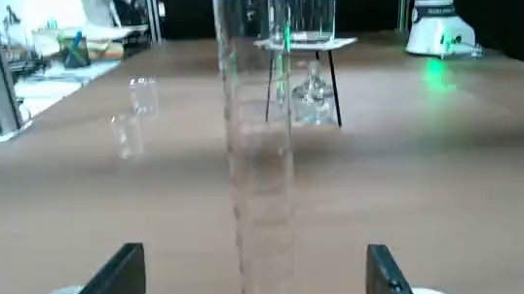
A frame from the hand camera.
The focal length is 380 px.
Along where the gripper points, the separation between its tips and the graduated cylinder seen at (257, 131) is 0.015 m.
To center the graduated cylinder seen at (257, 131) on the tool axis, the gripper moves 0.001 m to the left and 0.047 m up.
